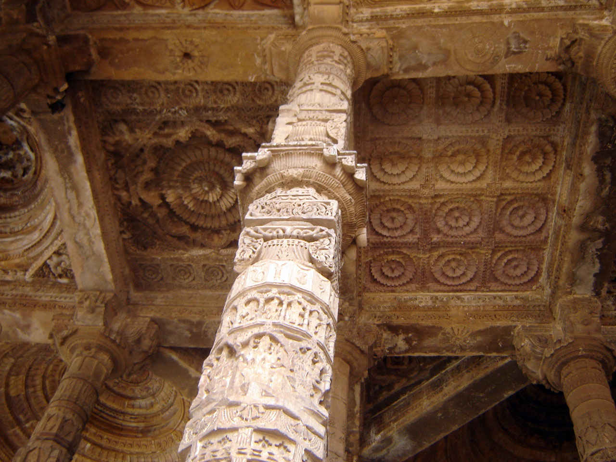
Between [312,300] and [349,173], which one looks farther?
[349,173]

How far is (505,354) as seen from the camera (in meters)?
5.90

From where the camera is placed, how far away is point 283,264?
2836 millimetres

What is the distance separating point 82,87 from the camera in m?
5.64

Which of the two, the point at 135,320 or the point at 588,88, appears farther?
the point at 135,320

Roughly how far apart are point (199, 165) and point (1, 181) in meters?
2.43

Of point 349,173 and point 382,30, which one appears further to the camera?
point 382,30

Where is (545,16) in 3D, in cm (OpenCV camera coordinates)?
(196, -177, 491)

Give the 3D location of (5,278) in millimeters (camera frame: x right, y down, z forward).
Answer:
(-3333, 528, 6543)

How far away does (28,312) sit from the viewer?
20.9 feet

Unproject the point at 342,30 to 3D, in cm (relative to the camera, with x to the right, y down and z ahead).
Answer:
(29, -169, 499)

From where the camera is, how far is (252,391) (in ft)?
7.20

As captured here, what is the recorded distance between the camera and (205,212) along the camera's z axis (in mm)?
6332

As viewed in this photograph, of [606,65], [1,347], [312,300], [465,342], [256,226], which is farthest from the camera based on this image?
[1,347]

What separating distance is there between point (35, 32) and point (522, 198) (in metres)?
4.78

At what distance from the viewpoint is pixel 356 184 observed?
3689 mm

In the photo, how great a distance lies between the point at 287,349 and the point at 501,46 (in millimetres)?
3757

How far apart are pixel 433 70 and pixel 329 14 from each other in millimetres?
1019

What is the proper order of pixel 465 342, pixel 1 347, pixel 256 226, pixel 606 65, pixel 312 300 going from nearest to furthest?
1. pixel 312 300
2. pixel 256 226
3. pixel 606 65
4. pixel 465 342
5. pixel 1 347

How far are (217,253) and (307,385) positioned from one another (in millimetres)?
4159

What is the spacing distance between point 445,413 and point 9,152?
216 inches

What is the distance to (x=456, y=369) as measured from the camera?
6250 millimetres

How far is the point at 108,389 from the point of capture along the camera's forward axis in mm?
7363
